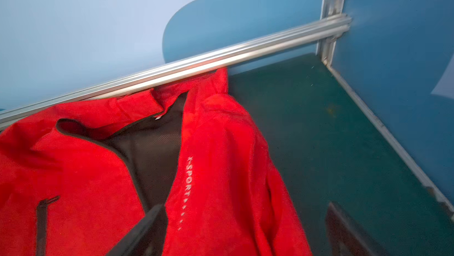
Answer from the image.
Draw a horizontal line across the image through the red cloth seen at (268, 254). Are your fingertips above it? Yes.
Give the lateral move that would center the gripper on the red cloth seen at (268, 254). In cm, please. 3.4 cm to the right.
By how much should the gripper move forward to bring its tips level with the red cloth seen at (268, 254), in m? 0.062 m.
